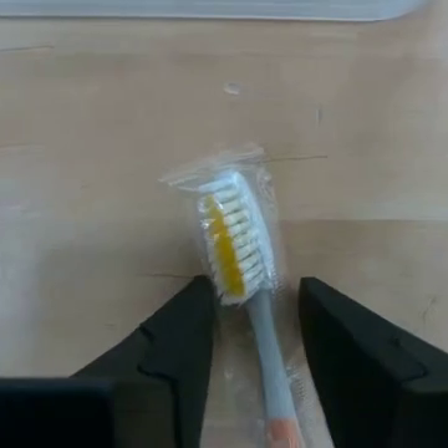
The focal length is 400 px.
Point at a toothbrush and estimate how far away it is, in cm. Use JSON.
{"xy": [232, 218], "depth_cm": 9.0}
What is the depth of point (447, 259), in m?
0.10
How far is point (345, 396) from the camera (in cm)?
7.3
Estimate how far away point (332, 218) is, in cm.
10.2
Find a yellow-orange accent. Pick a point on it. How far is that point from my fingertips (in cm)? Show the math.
Where the fingertips would meet: pixel (254, 298), depth ≈ 11.0 cm
Yellow-orange accent: pixel (229, 269), depth ≈ 9.0 cm
Forward = object depth − fingertip depth = 9.0 − 11.0 = -2.0 cm
Right of the fingertips ≈ -0.7 cm
Down from the fingertips ≈ -1.0 cm
Total distance = √(forward² + right² + down²) = √((-2.0)² + (-0.7)² + (-1.0)²) = 2.3 cm
